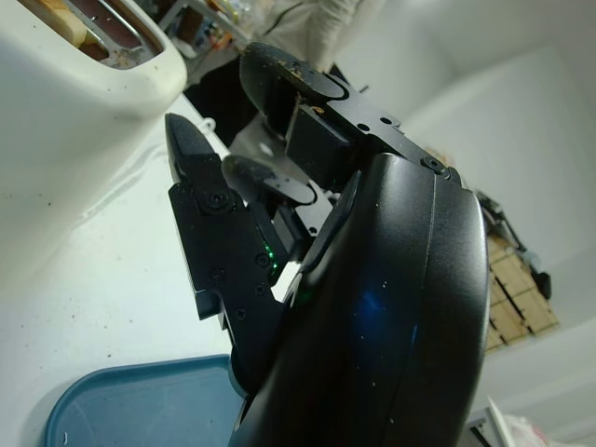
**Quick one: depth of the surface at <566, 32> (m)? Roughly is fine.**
I'd say 2.4 m.

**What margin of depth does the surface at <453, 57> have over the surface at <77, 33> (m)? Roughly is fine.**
2.8 m.

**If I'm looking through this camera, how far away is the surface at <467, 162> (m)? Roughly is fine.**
I'd estimate 3.0 m.

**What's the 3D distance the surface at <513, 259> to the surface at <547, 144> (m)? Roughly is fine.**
roughly 1.2 m

